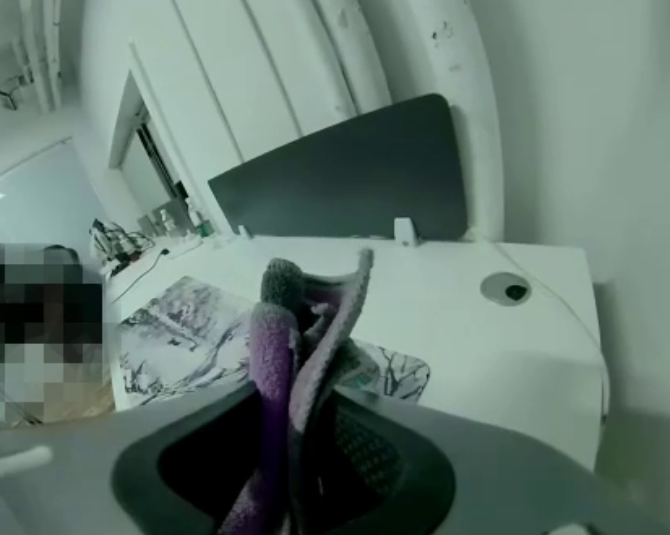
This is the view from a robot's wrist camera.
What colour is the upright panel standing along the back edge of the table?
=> Dark grey
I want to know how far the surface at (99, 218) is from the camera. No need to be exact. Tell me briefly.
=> 2101 mm from the camera.
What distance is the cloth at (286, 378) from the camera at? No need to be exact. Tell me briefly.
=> 94 mm from the camera.
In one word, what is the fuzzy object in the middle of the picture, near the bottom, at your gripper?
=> Cloth
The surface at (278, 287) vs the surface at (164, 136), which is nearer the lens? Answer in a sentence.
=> Pretty sure it's the surface at (278, 287).
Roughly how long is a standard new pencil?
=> About 19 centimetres
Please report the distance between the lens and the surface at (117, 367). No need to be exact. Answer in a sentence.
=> I'd say 391 mm.
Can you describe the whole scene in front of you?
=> I'm looking over a white desk against a pale wall, with an upright divider at the back and a patterned mat on top. In the foreground, a fuzzy purple and grey piece of fabric sticks up at my gripper. Some clutter and a blurred-out area are on the left, and pipes run up the wall.
